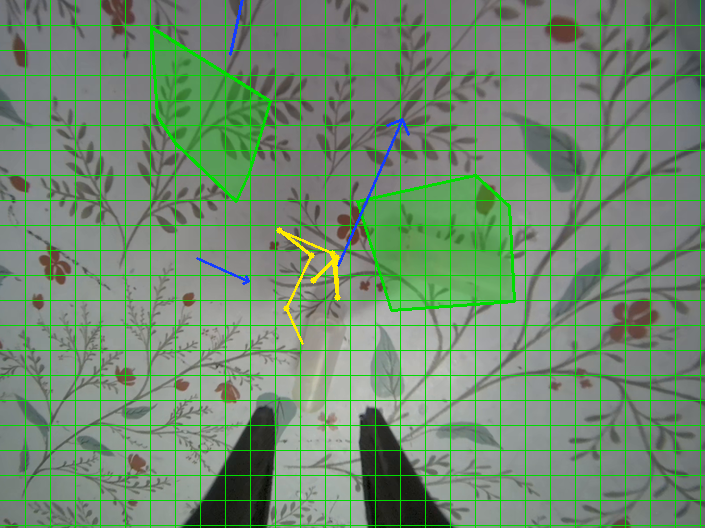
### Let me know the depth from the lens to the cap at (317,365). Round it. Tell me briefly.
13 cm.

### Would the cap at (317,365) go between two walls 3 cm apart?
Yes.

